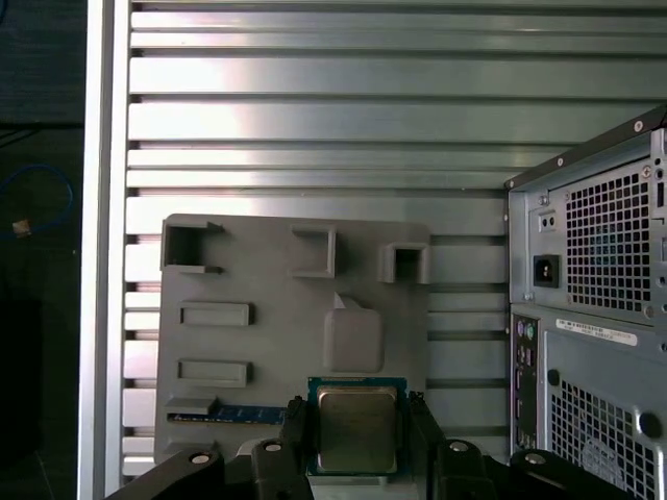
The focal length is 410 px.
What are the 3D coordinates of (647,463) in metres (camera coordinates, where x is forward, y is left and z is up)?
(0.189, -0.145, -0.096)

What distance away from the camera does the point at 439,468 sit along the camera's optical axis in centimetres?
10.0

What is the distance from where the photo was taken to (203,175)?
0.346 meters

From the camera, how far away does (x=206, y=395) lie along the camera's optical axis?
0.331 meters

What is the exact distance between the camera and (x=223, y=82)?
0.348m

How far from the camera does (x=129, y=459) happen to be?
1.107 ft

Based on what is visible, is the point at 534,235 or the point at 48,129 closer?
the point at 534,235

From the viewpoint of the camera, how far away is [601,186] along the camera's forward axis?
0.796 ft

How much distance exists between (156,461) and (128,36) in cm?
35.6

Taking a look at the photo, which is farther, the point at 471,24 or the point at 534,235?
the point at 471,24

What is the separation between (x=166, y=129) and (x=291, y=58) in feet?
0.400

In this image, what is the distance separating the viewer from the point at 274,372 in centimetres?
33.4

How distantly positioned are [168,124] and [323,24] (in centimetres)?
15.8

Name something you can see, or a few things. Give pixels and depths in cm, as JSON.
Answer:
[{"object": "cpu", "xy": [356, 427], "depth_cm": 15.1}]

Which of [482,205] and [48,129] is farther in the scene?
[48,129]

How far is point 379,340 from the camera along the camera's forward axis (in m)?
0.197

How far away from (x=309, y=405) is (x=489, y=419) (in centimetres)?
24.7

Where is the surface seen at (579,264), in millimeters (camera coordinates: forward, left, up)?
(265, -160, -6)
